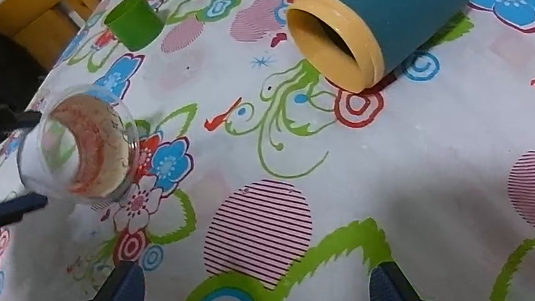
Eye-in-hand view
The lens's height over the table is 0.149 m.
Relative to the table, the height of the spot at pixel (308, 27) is 0.026 m.
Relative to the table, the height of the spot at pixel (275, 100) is 0.000 m.
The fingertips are 0.033 m off the table.
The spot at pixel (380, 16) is 0.045 m above the table.
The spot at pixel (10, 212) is 0.049 m above the table.
